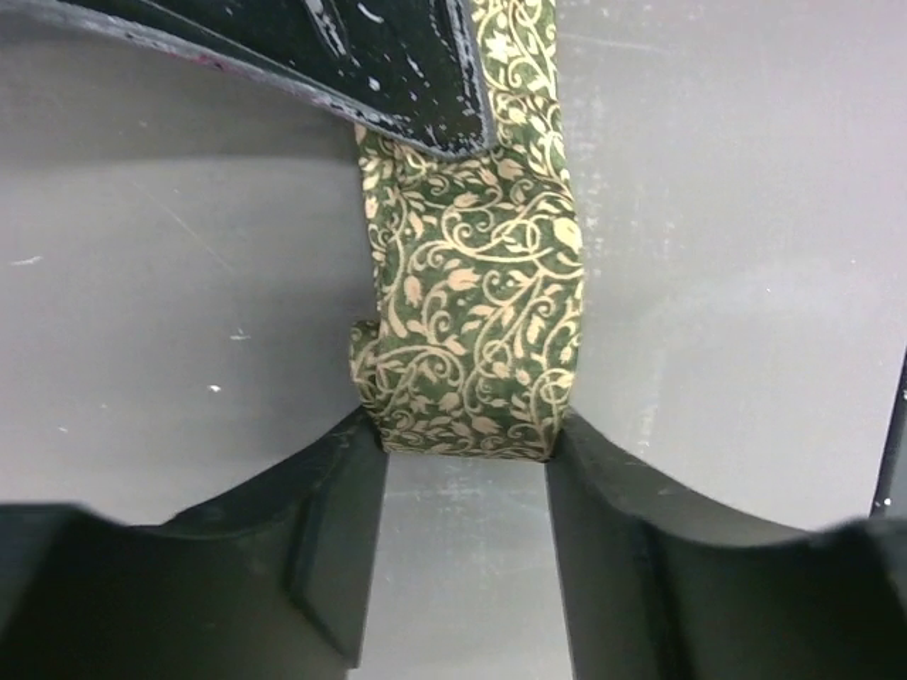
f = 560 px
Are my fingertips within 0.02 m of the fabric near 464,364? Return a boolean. False
